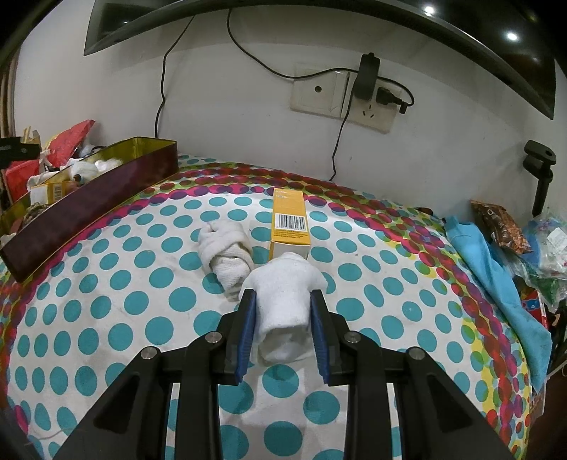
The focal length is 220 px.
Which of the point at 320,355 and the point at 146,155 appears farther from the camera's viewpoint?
the point at 146,155

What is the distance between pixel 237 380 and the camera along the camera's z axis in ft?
0.209

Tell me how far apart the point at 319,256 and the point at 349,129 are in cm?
23.2

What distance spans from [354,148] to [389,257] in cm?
20.2

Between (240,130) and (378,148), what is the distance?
248 mm

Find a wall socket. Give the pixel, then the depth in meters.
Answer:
(338, 102), 0.290 meters

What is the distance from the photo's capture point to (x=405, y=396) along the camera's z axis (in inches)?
2.02

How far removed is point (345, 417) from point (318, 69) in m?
0.420

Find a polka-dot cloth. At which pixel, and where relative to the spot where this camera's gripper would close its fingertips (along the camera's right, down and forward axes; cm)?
[117,294], offset (-14.8, 1.1, 2.0)

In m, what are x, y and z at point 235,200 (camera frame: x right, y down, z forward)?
(-0.065, -0.054, 0.288)

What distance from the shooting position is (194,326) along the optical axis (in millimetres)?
145

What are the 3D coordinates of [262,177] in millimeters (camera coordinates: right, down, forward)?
(-34, -105, 353)

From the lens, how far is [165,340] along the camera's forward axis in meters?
0.131

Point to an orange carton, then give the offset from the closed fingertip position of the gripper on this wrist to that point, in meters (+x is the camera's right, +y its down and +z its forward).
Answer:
[289, 223], offset (0.004, -0.050, 0.045)

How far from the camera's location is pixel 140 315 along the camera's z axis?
0.140 m

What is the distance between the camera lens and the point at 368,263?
0.733ft

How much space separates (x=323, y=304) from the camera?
4.12 inches

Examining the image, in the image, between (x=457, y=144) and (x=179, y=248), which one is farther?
(x=457, y=144)

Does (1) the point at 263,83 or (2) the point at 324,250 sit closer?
(2) the point at 324,250

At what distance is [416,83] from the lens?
0.231m
